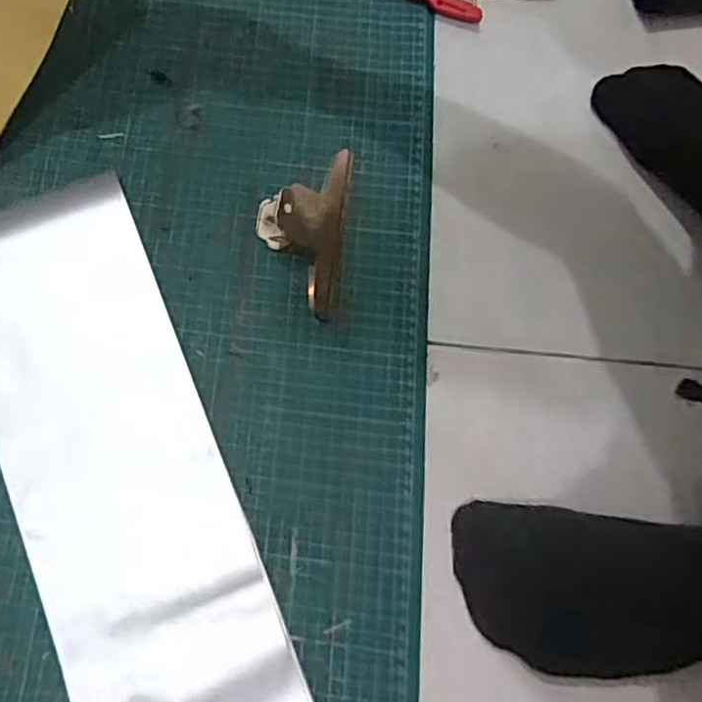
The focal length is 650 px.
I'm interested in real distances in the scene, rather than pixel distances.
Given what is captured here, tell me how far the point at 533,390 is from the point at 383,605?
191mm

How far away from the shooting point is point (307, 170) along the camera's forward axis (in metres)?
0.53

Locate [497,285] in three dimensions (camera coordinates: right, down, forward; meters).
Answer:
(0.113, -0.059, 0.548)

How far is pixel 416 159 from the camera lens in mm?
546

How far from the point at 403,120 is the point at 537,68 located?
13.6 centimetres

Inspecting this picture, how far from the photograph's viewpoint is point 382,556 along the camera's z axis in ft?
1.64

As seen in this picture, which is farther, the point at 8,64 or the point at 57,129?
the point at 57,129

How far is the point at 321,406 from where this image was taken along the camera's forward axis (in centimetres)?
50.3

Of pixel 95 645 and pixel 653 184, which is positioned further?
pixel 653 184

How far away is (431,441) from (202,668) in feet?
0.73

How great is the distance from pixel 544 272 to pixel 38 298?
0.40m

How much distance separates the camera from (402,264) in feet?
1.75

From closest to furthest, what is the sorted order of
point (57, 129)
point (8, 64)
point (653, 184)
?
point (8, 64)
point (57, 129)
point (653, 184)

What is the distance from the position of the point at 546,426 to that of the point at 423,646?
0.18 meters

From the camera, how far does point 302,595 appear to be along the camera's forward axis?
19.06 inches

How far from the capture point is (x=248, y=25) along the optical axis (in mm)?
533

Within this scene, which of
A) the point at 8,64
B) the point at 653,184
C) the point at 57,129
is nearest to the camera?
the point at 8,64

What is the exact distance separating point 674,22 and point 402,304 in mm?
369

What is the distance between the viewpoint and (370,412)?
508 mm

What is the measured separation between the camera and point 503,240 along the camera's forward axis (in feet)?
1.82

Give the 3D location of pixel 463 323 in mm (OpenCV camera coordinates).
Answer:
(84, -28, 539)

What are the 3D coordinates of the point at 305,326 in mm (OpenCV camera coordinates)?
(-38, -23, 510)

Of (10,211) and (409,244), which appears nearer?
(10,211)
